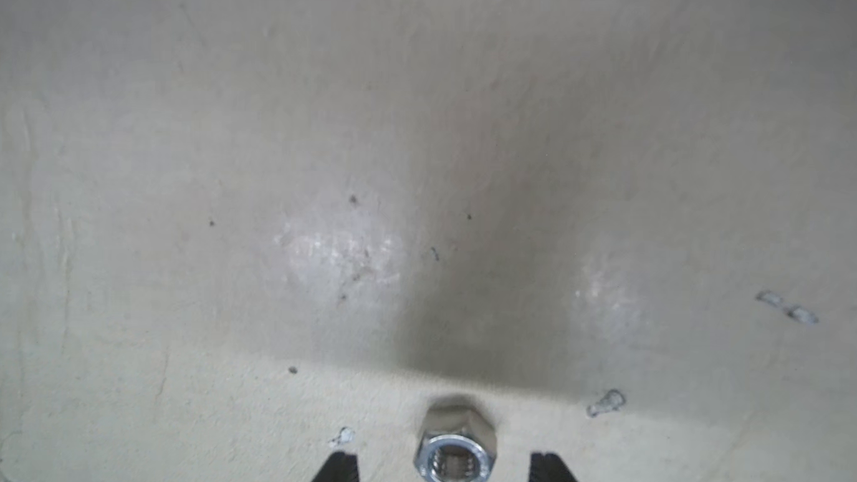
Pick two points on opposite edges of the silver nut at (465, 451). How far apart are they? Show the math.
True size ≈ 2.2 cm
Edge pixels: (420, 441), (495, 458)
Size in the image = √((495 − 420)² + (458 − 441)²) = 77 px
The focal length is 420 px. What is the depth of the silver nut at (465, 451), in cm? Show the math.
Depth = focal length × true size / size in the image = 420 × 2.2 / 77 = 12.0 cm
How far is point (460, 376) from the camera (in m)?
0.12
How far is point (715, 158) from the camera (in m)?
0.09
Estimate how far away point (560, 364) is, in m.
0.12
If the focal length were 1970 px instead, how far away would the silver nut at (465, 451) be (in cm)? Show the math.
Depth = focal length × true size / size in the image = 1970 × 2.2 / 77 = 56.3 cm
